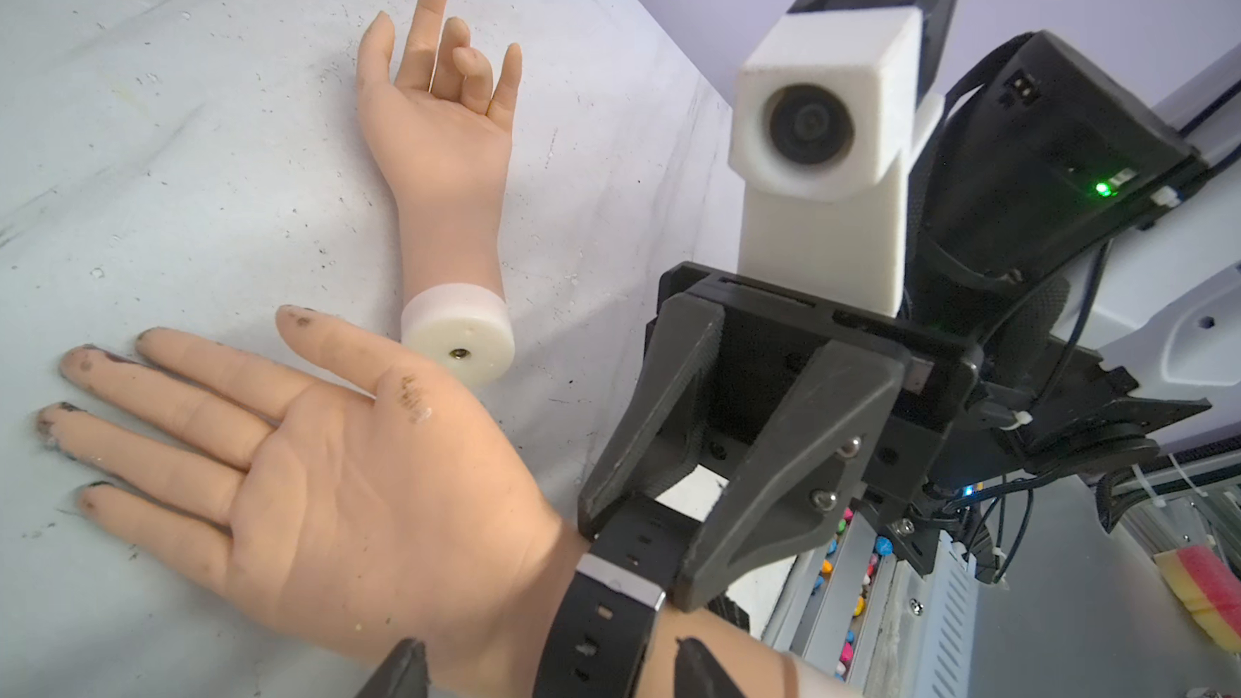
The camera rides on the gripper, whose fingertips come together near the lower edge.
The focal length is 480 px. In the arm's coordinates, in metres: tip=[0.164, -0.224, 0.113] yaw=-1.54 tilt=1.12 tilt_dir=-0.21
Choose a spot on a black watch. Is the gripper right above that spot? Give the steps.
Black watch: pixel (597, 642)
Spot straight below the gripper: (493, 682)
Error right in the picture ≈ 0.014 m
Error up in the picture ≈ 0.006 m
Picture right, in the arm's axes = (cos(yaw), sin(yaw)) = (cos(-1.54), sin(-1.54)) = (0.031, -1.000)
Picture up, in the arm's axes = (-sin(yaw), cos(yaw)) = (1.000, 0.031)
Move = error right × picture right + error up × picture up = 0.014 × (0.031, -1.000) + 0.006 × (1.000, 0.031) = (0.006, -0.014) m
Goal = tip + move = (0.164, -0.224) + (0.006, -0.014) = (0.170, -0.238) m
Length of the move = √(0.006² + (-0.014)²) = 0.015 m
Lined up (within 0.02 m)? 0.015 < 0.02, so yes
